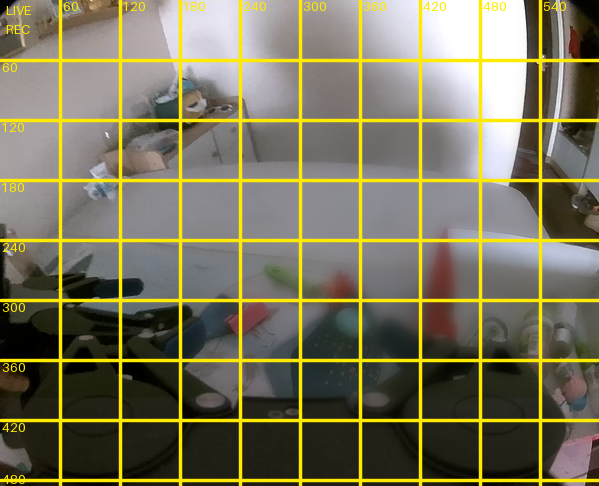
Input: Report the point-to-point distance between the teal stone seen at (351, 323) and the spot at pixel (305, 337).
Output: 5.4 centimetres
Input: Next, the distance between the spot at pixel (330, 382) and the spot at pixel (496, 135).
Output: 112.9 centimetres
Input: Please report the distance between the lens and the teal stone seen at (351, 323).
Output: 27.0 centimetres
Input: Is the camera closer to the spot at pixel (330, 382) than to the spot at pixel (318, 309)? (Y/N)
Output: Y
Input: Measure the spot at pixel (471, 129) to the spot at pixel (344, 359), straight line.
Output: 105.1 centimetres
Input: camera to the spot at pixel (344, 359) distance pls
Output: 26.4 centimetres
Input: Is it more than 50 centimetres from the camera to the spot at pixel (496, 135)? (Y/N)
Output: Y
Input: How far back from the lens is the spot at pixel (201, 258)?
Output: 43.5 centimetres
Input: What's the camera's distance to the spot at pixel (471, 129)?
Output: 82.5 centimetres
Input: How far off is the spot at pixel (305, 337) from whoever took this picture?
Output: 29.1 centimetres
